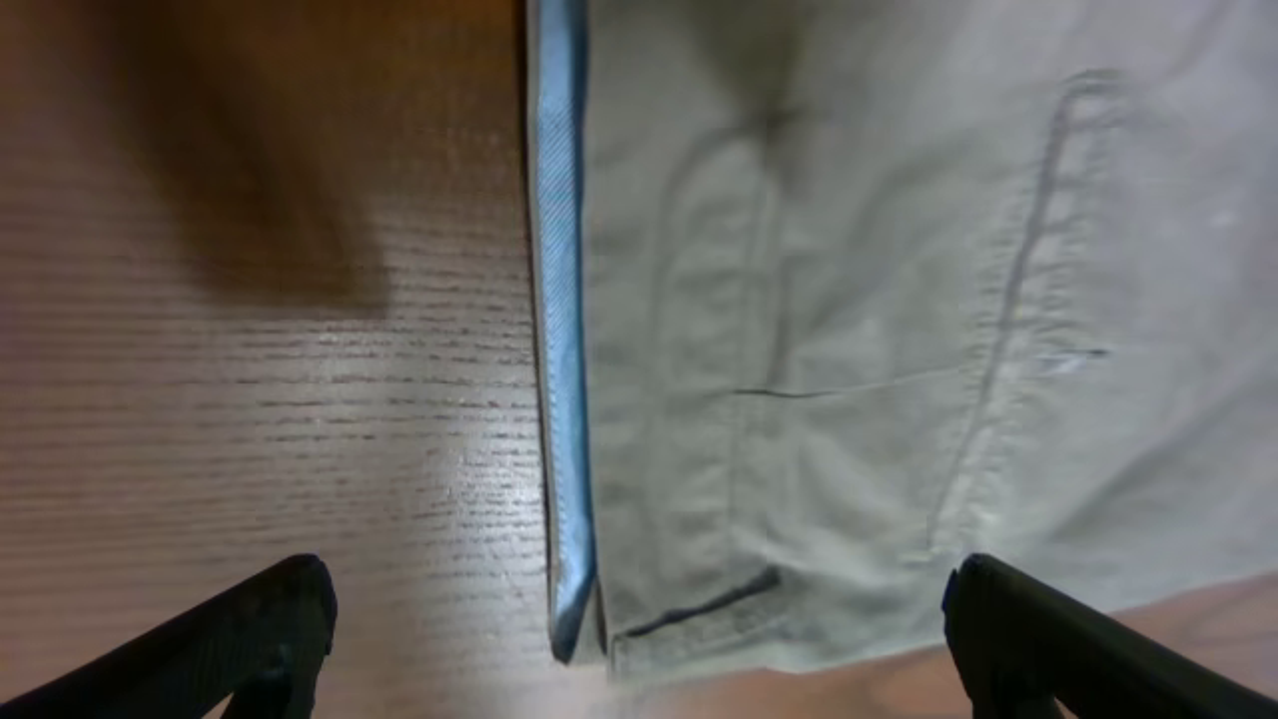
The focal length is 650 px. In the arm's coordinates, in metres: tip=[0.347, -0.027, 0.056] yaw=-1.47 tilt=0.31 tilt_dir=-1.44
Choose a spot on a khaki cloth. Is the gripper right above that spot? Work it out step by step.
Khaki cloth: pixel (929, 220)
Where the gripper would land: (558, 399)
Error right in the picture ≈ 0.094 m
Error up in the picture ≈ 0.036 m
Picture right, in the arm's axes = (cos(yaw), sin(yaw)) = (cos(-1.47), sin(-1.47)) = (0.101, -0.995)
Picture up, in the arm's axes = (-sin(yaw), cos(yaw)) = (0.995, 0.101)
Move = error right · picture right + error up · picture up = 0.094 · (0.101, -0.995) + 0.036 · (0.995, 0.101) = (0.045, -0.090) m
Goal = tip + move = (0.347, -0.027) + (0.045, -0.090) = (0.392, -0.117) m
Length of the move = √(0.045² + (-0.090)²) = 0.101 m
Lined up (within 0.02 m)? 0.101 ≥ 0.02, so no
